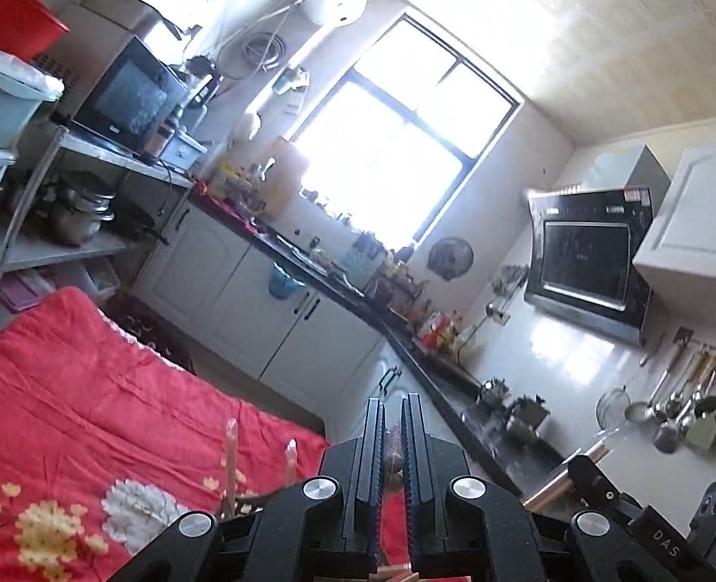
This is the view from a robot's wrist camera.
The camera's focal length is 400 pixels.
Q1. I'm checking: pixel [554, 251] further than 10 feet from the camera?
A1. No

Q2. Of pixel [395, 198] and pixel [173, 459], which one is farther from the camera?
A2. Pixel [395, 198] sits farther back.

Q3. In this image, which is closer: pixel [358, 282] or pixel [357, 344]?
A3. Pixel [357, 344], I think.

Q4. I'm checking: pixel [571, 35] further than 3.1 feet from the camera?
A4. Yes

Q5. What's the z-distance of pixel [354, 327] from the camera? Report lengths in feet. Roughly is fine.
A5. Close to 7 feet.

Q6. Estimate the real-world distance between pixel [354, 327] and pixel [395, 198]. Report lengths in feet. Roughly is fine.
A6. I'd say 3 feet.

Q7. Pixel [173, 459] is how far from pixel [554, 251]? Report lengths in feet. Roughly is fine.
A7. It comes to 6 feet.

